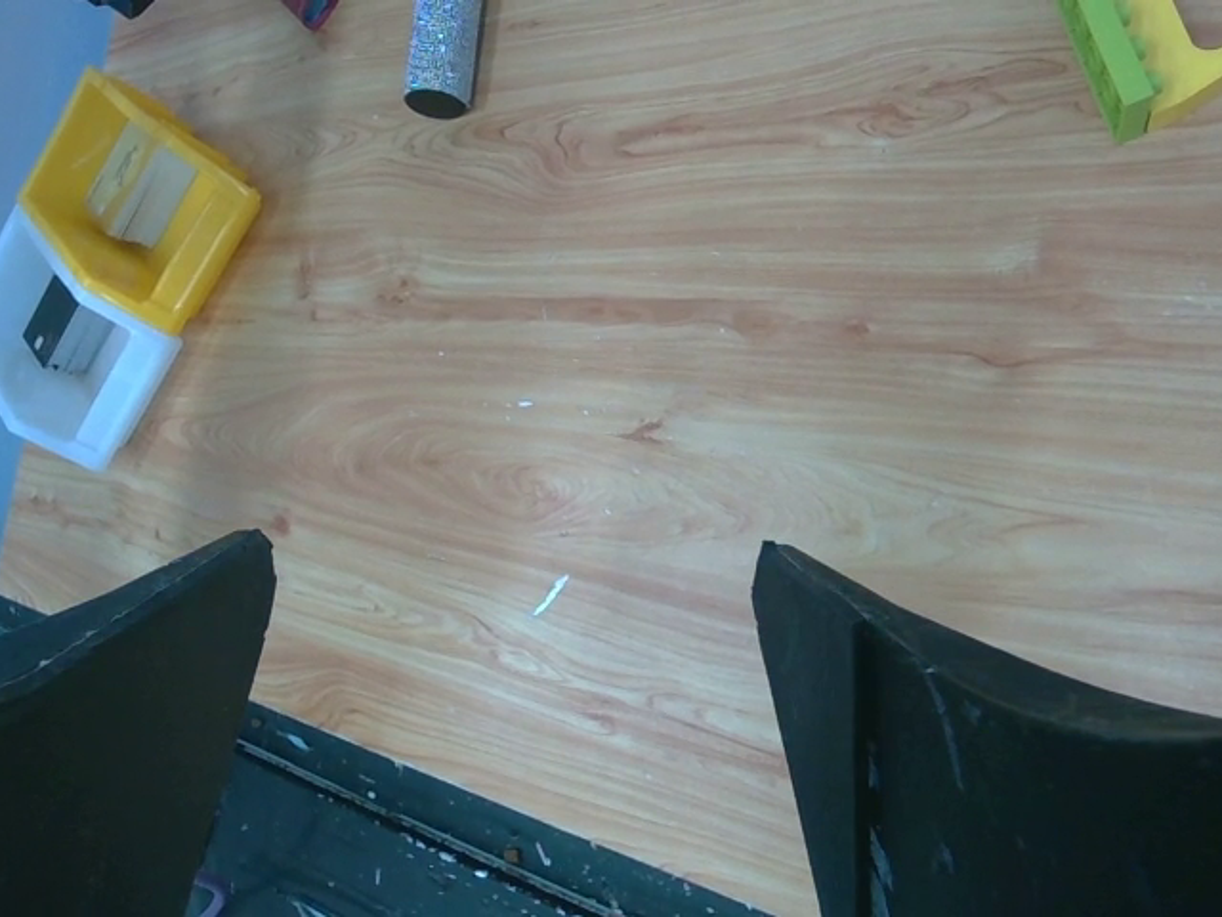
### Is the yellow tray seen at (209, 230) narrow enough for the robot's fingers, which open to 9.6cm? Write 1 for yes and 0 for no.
0

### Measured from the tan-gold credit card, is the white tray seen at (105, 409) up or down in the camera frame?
down

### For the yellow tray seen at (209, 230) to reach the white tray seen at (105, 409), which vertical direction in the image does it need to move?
down

